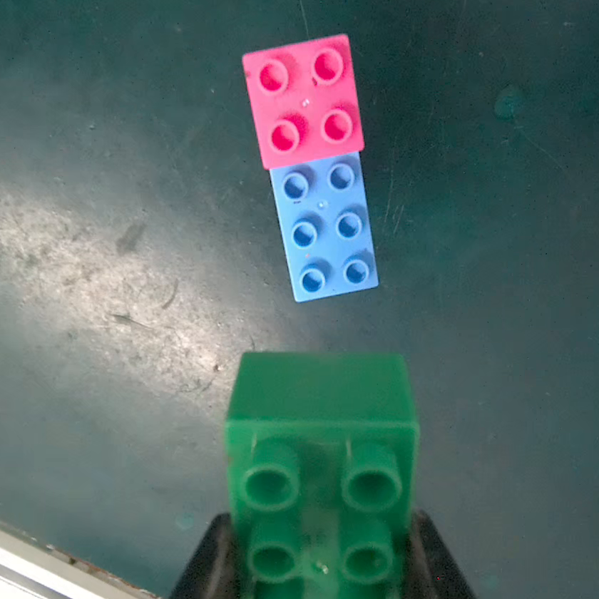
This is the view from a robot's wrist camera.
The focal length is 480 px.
If someone dragged the pink brick located at x=299, y=78 to the green brick located at x=322, y=431, would that drag bring the object closer to the camera or farther from it?
Answer:
closer
Given a 10 mm finger opening, is the pink brick located at x=299, y=78 too wide? (Y/N)
Answer:
Y
To land on the green brick located at x=322, y=431, should the pink brick located at x=299, y=78 move up or down on screen?
Answer:
down
